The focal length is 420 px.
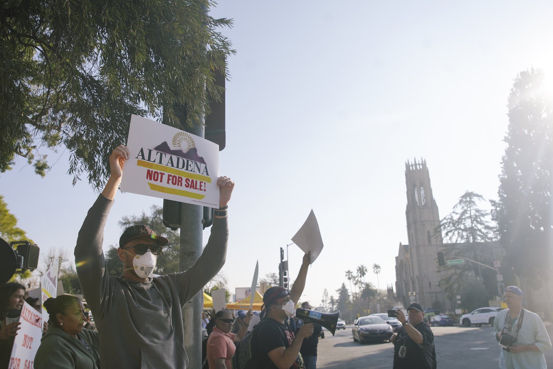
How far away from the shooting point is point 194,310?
3.79 meters

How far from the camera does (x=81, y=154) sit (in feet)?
19.1

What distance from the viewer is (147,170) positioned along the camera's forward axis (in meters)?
2.66

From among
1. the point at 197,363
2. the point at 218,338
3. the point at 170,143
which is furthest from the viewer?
the point at 218,338

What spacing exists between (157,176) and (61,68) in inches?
122

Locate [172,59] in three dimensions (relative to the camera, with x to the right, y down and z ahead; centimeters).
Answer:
(-124, -149, 501)

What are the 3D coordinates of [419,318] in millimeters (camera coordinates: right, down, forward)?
(1754, 1645, 5083)

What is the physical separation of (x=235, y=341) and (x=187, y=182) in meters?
4.08

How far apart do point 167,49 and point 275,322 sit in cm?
340

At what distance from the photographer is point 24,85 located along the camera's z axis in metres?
5.83

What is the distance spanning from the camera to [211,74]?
5228 millimetres

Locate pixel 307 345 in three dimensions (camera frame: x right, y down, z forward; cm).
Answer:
(49, 257, 663)

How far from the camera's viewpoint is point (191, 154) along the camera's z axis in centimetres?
296

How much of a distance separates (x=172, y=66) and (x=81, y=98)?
1324mm

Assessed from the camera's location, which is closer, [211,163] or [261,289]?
[211,163]

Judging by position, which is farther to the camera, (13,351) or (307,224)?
(307,224)

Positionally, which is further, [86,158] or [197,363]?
[86,158]

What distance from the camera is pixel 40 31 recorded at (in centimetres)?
508

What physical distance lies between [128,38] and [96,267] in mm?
3601

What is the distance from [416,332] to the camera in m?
4.60

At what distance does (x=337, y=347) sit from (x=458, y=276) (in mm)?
40403

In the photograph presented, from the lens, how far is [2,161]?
6.87 metres

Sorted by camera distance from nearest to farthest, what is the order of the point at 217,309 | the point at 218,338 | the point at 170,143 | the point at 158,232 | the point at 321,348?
the point at 170,143, the point at 218,338, the point at 217,309, the point at 321,348, the point at 158,232
